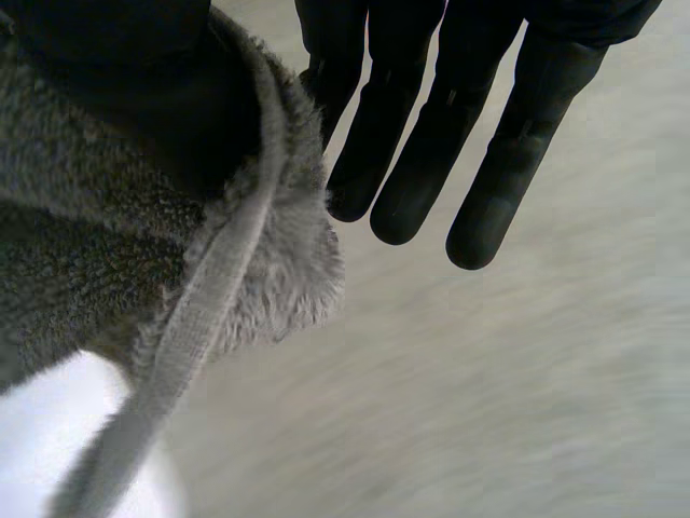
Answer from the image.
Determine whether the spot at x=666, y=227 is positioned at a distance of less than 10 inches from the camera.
No
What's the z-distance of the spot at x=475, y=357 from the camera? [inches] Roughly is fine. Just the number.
22
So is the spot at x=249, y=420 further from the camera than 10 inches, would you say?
Yes
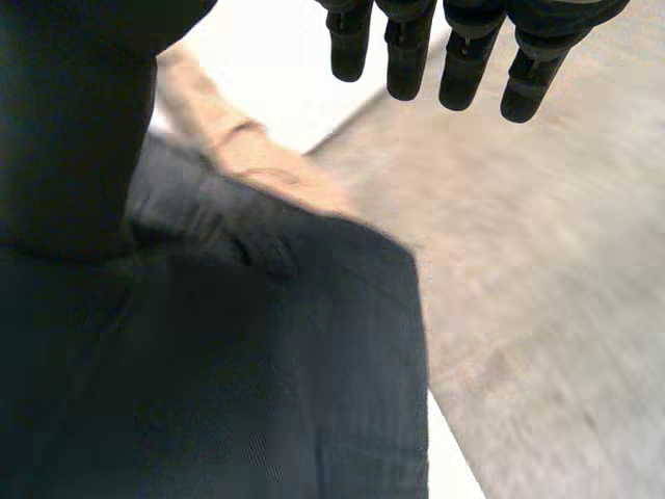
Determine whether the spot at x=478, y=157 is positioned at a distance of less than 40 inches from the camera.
Yes
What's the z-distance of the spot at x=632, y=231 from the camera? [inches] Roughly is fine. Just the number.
22
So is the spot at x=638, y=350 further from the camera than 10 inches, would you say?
Yes
